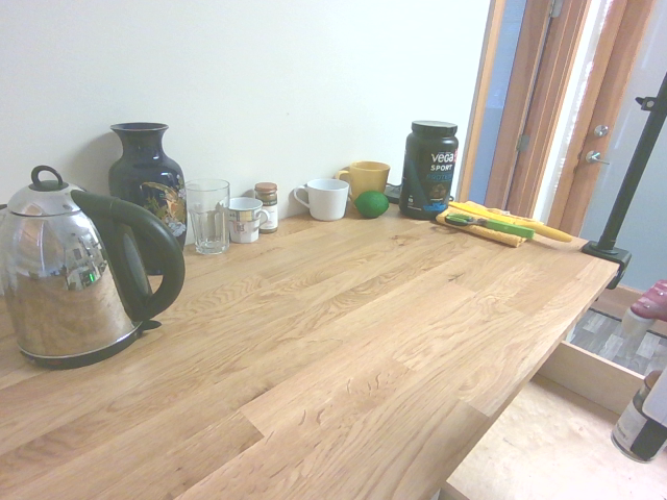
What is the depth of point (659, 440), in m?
0.442
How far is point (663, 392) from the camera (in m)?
0.369
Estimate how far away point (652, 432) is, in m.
0.444
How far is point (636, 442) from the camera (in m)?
0.465
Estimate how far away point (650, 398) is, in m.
0.378
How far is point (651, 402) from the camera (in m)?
0.377
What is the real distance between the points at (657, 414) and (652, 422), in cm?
8.7
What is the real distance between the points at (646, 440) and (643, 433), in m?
0.008
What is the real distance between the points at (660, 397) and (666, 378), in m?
0.019
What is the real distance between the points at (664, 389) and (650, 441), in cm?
13.0
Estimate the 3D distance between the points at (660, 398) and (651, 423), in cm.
10.0
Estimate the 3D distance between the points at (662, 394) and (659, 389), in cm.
0.5
